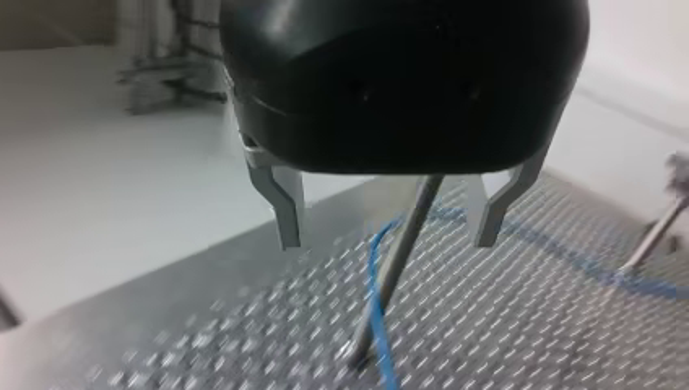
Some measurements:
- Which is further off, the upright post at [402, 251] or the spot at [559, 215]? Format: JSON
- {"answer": "spot at [559, 215]"}
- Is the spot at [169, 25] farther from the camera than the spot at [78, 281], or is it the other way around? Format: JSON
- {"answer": "spot at [169, 25]"}
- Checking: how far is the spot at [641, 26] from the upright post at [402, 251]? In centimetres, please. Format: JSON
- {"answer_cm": 97.5}
